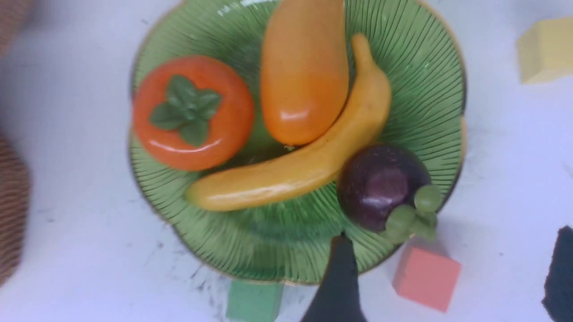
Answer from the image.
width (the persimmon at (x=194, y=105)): 8.7 centimetres
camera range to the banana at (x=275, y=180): 29.8 centimetres
